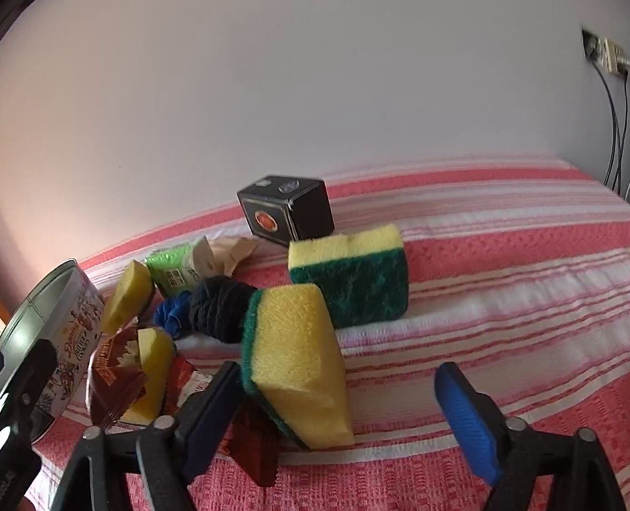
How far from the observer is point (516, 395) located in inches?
4.63

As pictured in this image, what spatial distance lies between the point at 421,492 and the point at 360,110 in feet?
1.481

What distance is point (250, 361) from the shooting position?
0.351ft

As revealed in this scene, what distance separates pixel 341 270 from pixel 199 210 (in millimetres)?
386

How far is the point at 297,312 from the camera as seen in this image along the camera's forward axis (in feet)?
0.412

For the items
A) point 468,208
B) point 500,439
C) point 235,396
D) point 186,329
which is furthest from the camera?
point 468,208

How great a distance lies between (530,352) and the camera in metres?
0.136

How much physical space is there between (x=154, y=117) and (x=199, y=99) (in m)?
0.086

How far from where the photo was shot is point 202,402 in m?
0.082

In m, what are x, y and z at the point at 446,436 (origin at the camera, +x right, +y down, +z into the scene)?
(0.068, 0.093, 0.114)

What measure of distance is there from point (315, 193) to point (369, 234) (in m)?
0.114

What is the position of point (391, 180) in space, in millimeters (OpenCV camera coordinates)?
(109, -111, 395)

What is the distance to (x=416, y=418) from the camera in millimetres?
129

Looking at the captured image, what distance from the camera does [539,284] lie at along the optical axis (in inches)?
6.96

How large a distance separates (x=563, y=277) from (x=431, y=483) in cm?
20.1

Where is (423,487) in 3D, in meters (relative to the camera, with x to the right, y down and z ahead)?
(0.051, 0.111, 0.095)

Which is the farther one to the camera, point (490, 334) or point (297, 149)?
point (297, 149)

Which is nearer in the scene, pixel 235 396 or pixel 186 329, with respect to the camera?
pixel 235 396

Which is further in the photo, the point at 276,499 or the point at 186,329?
the point at 186,329

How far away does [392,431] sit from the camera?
4.98 inches

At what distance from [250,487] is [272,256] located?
0.222 m

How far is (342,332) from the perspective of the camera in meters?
0.193

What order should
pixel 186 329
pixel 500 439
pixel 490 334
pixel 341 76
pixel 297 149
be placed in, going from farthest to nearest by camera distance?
pixel 297 149
pixel 341 76
pixel 186 329
pixel 490 334
pixel 500 439
